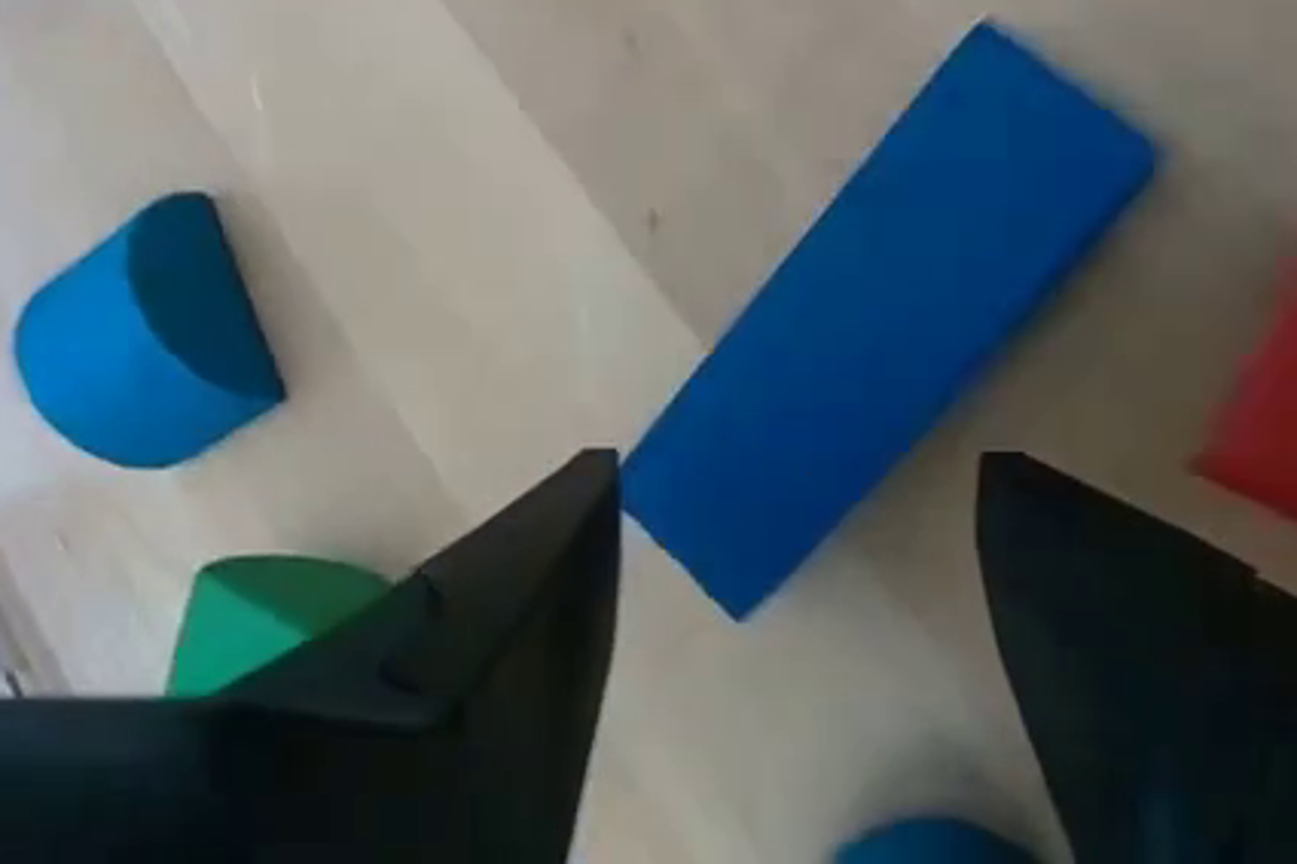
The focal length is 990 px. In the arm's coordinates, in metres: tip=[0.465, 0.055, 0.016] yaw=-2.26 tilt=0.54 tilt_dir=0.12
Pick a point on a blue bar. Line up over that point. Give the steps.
Blue bar: at (898, 319)
Spot straight below the gripper: (821, 496)
Error right in the image ≈ 0.010 m
Error up in the image ≈ 0.020 m
Image right, in the arm's axes = (cos(yaw), sin(yaw)) = (cos(-2.26), sin(-2.26)) = (-0.636, -0.772)
Image up, in the arm's axes = (-sin(yaw), cos(yaw)) = (0.772, -0.636)
Move = error right × image right + error up × image up = 0.010 × (-0.636, -0.772) + 0.020 × (0.772, -0.636) = (0.009, -0.020) m
Goal = tip + move = (0.465, 0.055) + (0.009, -0.020) = (0.474, 0.035) m
Length of the move = √(0.009² + (-0.020)²) = 0.022 m
Already lined up (within 0.02 m)? 0.022 ≥ 0.02, so no
